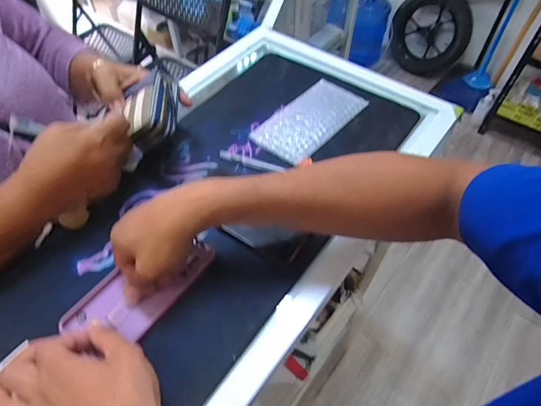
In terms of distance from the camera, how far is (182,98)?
18.51 inches

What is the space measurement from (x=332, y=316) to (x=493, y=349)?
631 mm

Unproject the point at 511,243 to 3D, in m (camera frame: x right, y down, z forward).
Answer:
(0.169, 0.029, 0.251)

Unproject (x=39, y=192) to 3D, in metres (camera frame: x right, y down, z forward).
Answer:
(-0.232, -0.011, 0.359)

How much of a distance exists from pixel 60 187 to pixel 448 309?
1310 millimetres

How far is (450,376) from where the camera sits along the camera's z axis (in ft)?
4.131

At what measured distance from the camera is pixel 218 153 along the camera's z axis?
0.500 meters

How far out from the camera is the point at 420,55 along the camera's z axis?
194.8 cm

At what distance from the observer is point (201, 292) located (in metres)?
0.391

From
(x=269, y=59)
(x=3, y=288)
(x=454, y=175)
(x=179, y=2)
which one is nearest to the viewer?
(x=454, y=175)

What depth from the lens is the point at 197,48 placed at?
6.111 feet

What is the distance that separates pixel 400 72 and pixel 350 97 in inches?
67.48

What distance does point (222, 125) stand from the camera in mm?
535

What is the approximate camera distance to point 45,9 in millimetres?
2201

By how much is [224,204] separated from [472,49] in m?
1.945

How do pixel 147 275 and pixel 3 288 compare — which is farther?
pixel 3 288

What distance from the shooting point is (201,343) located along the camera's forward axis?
361 millimetres

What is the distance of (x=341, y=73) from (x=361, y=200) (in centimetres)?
33.9

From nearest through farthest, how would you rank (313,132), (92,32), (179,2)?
(313,132), (179,2), (92,32)

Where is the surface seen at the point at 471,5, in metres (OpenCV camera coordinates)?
(0.891, -0.875, 1.586)

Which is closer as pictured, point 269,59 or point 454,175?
point 454,175

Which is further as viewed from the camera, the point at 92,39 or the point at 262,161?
the point at 92,39

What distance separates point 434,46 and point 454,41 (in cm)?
9.8
